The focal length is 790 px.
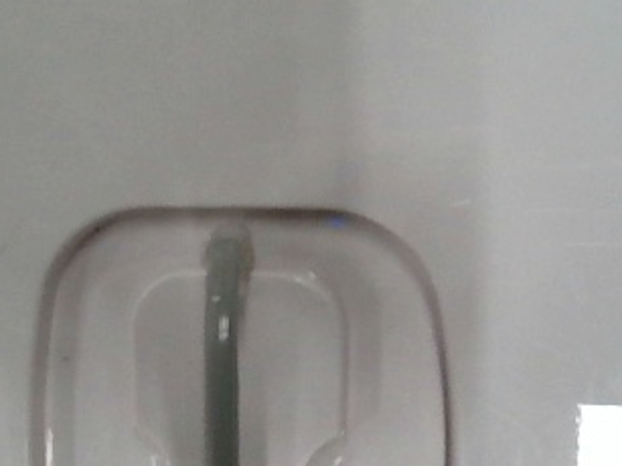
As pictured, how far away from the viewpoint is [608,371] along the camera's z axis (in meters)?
0.17

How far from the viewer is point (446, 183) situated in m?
0.17

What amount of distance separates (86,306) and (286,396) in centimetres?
5.3

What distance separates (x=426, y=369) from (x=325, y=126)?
0.196 feet

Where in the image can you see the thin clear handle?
[223, 377]

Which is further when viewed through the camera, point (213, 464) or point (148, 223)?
point (148, 223)

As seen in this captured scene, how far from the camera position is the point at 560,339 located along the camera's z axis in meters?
0.17

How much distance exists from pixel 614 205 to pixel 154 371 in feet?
0.36

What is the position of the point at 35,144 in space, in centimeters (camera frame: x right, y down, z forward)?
(-6.4, -2.0, 18.2)

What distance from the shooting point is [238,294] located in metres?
0.17

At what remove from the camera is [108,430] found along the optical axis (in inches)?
7.40

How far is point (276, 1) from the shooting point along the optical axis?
17.5 centimetres

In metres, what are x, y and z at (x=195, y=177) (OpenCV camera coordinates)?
(-0.026, -0.013, 0.180)

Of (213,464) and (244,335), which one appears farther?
(244,335)

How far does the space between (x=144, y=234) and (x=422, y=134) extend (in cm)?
6.7

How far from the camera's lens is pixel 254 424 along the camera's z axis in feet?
0.60

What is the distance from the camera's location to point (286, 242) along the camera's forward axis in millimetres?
181

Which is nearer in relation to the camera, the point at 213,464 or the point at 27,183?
the point at 213,464
